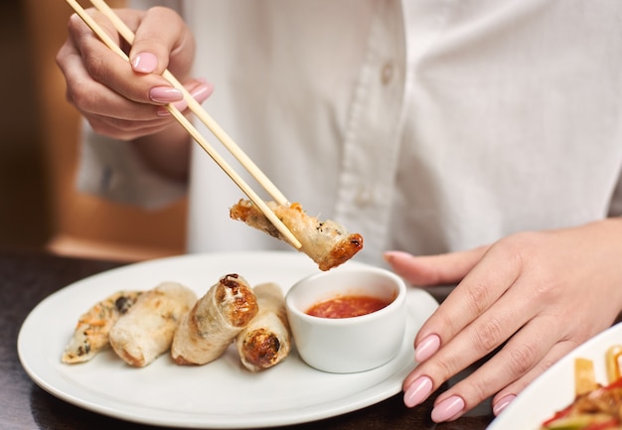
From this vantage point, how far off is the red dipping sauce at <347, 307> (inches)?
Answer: 24.1
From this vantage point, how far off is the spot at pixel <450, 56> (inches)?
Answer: 28.4
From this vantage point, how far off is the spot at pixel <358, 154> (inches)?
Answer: 29.8
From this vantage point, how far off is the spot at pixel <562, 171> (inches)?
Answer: 28.7
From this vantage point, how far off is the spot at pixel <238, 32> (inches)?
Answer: 31.3
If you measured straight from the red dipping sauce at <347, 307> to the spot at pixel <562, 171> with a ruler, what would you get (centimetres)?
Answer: 21.1
